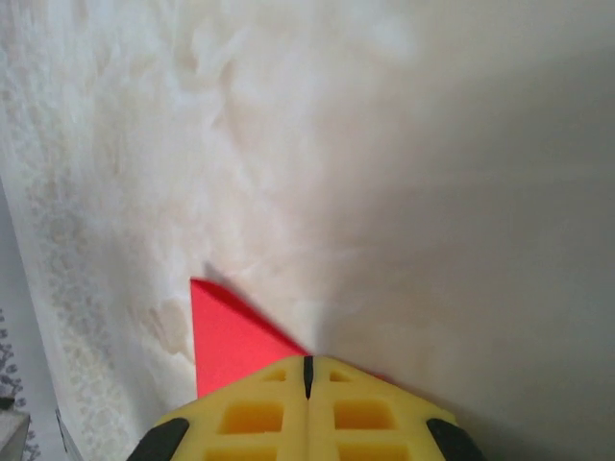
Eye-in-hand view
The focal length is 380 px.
distance from camera to the paper at (223, 331): 120 millimeters
foreground pick, the surface at (479, 401) vs the surface at (249, 20): the surface at (479, 401)
depth diff the surface at (167, 176) - the surface at (333, 59): 63 millimeters
the surface at (400, 203) depth: 68 millimeters
